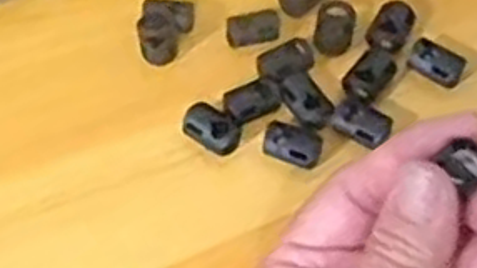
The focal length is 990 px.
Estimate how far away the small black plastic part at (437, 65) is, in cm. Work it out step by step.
Edges: (411, 49), (462, 76)
Real size ≈ 2.1 cm
Size in pixels = √((462 - 411)² + (76 - 49)²) = 58 px
Depth = focal length · real size / size in pixels = 990 · 2.1 / 58 = 35.8 cm
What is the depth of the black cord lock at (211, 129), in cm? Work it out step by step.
Edges: (186, 110), (238, 146)
Real size ≈ 2.2 cm
Size in pixels = √((238 - 186)² + (146 - 110)²) = 63 px
Depth = focal length · real size / size in pixels = 990 · 2.2 / 63 = 34.6 cm
